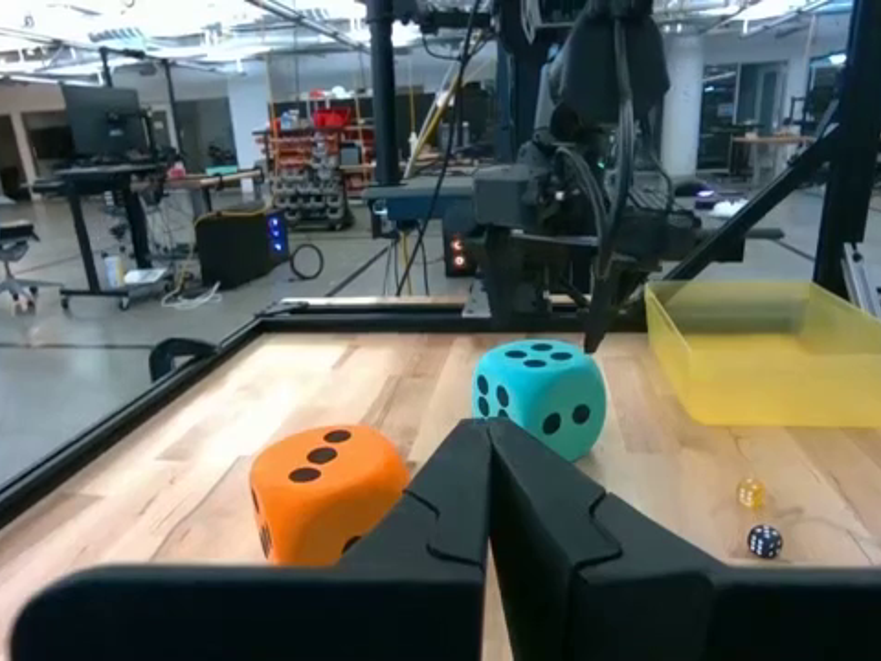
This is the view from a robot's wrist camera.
Determine if the end effector, advanced 39 centimeters along its pointing direction, would still be short of the orange-red die at (327, 478). Return a boolean.
=> False
Which direction and how far sideways to align the fingertips with the teal die at (540, 388)?
=> Right 6.7 centimeters.
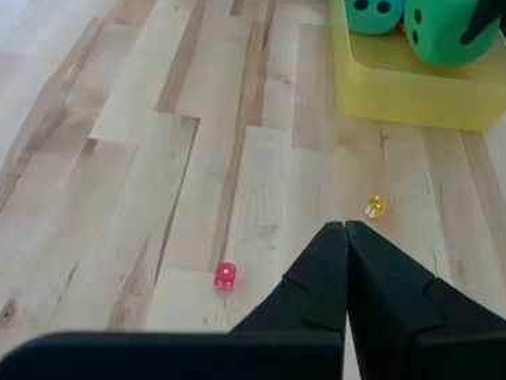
Determine if the end effector, advanced 49 centimeters along its pointing direction, would still be short of the translucent yellow bin at (398, 88). Return a boolean.
=> False
Which direction and how far sideways to align the fingertips with the translucent yellow bin at (398, 88)?
=> Right 7.7 centimeters.
